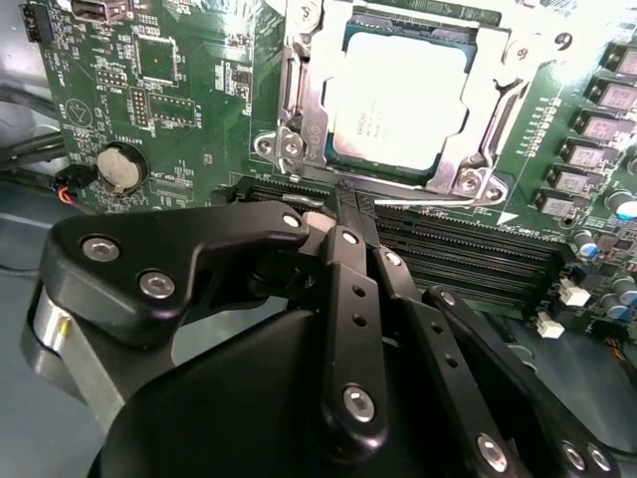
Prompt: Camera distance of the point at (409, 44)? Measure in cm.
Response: Close to 12.5 cm.

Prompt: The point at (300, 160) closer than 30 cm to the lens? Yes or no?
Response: Yes.

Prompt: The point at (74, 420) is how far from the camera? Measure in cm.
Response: The camera is 13.0 cm from the point at (74, 420).

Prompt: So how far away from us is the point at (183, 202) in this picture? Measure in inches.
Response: It's about 7.4 in away.

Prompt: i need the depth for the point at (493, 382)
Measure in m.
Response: 0.095 m or so.

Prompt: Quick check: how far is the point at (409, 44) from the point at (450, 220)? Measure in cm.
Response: I'd say 7.3 cm.

